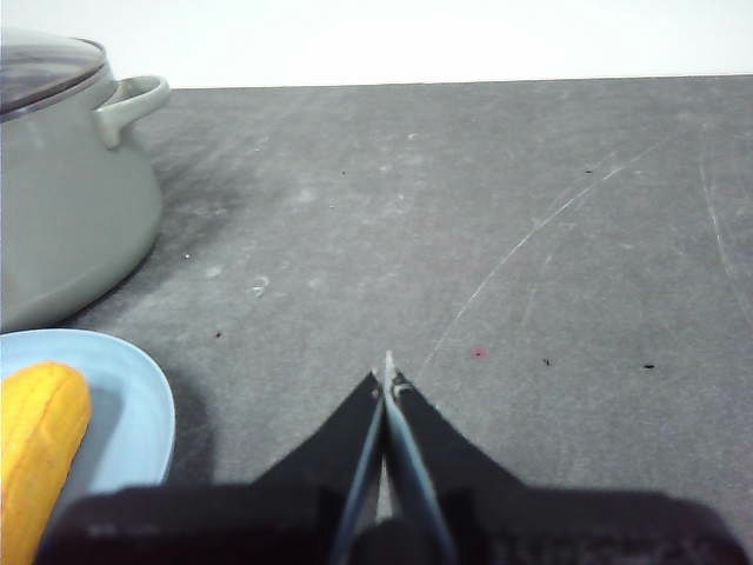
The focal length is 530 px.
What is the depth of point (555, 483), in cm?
23.2
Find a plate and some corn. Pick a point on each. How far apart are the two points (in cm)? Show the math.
Plate: at (126, 446), depth ~ 25.8 cm
Corn: at (45, 397), depth ~ 24.1 cm
Gap across the image ~ 4.0 cm
Depth gap = 25.8 - 24.1 = 1.7 cm
Straight-line distance = sqrt(gap across the image**2 + depth gap**2) = sqrt(4.0**2 + 1.7**2) = 4.3 cm
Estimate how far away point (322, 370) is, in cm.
29.7
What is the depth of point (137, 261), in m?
0.369
